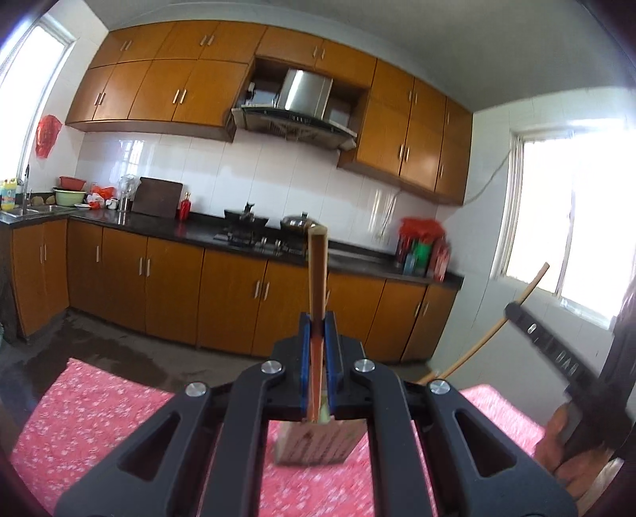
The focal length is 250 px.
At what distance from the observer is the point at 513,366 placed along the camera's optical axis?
108.8 cm

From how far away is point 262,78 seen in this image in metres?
1.59

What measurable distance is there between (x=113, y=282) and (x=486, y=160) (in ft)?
9.76

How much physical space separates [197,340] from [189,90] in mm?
1681

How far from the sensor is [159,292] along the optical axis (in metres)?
1.26

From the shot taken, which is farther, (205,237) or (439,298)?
(439,298)

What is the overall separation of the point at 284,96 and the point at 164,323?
171.5cm

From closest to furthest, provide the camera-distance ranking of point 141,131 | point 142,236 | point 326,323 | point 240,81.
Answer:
point 326,323 → point 142,236 → point 240,81 → point 141,131

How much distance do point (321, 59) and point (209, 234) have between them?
4.887ft

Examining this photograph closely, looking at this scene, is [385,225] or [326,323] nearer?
[326,323]

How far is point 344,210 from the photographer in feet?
6.58

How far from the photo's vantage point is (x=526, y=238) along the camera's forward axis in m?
1.32

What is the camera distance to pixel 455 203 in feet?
6.17

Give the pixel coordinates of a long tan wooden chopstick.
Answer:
[317,271]

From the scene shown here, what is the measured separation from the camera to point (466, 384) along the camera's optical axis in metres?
1.42

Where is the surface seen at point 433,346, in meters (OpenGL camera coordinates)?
(1.013, -0.752, -1.855)

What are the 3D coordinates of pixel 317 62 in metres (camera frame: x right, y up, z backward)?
(0.003, 1.423, -1.339)

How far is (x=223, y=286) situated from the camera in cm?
134.9
